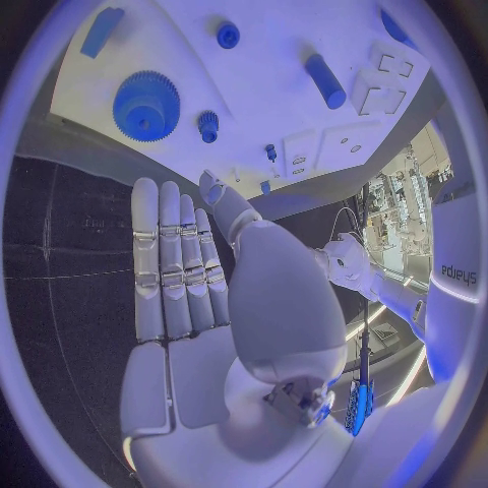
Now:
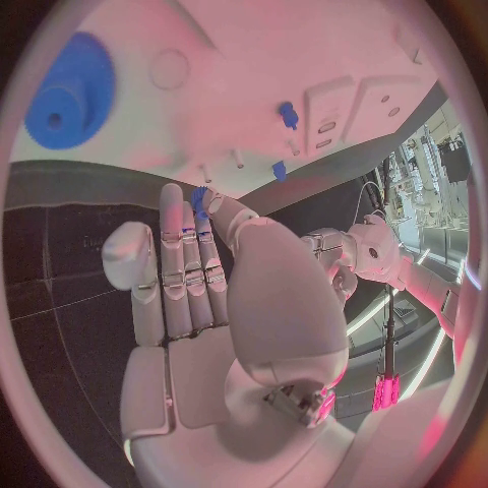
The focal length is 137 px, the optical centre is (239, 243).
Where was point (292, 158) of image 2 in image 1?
[274, 179]
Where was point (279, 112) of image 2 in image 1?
[265, 150]
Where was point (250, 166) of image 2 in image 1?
[244, 181]
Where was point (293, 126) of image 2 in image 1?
[272, 160]
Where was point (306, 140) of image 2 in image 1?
[285, 168]
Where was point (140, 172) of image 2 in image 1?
[170, 169]
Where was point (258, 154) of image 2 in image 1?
[250, 173]
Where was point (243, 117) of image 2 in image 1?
[243, 150]
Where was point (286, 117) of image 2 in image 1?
[269, 153]
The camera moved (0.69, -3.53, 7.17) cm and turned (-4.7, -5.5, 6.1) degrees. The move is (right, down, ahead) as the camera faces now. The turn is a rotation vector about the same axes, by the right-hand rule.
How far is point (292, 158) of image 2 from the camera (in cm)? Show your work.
In image 1: (274, 179)
Lens distortion: too large to triangulate
Depth by eye ≈ 20.0 cm
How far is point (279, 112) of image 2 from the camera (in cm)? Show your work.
In image 1: (265, 150)
Lens distortion: too large to triangulate
Depth by eye ≈ 10.5 cm
